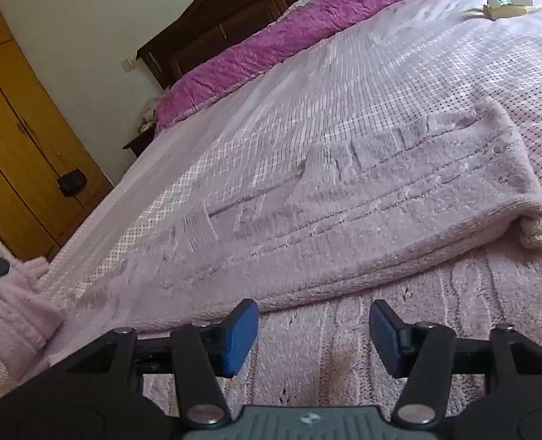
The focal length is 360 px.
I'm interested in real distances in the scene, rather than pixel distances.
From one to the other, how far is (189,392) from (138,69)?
2.58 metres

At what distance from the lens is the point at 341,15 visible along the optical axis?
135.5cm

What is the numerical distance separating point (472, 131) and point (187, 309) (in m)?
0.28

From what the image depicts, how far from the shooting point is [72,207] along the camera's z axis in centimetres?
234.1

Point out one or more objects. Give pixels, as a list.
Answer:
- lilac cable-knit sweater (361,212)

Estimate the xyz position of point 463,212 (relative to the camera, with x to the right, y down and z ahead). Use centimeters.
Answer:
(11.8, -0.5, 19.7)

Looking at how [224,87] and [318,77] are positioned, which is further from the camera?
[224,87]

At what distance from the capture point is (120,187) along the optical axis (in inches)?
43.82

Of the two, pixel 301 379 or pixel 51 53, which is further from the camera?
pixel 51 53

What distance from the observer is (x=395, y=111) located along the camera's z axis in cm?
38.4

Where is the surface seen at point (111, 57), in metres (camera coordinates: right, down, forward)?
(-1.169, -1.148, 2.175)

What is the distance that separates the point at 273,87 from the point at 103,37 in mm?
1859

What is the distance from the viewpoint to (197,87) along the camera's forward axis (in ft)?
5.20

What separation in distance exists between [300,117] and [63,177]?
7.731 ft

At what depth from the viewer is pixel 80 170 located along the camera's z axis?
8.209ft

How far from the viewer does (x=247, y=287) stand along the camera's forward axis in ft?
0.88

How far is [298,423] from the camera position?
0.176 ft

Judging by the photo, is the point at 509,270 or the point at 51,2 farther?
the point at 51,2
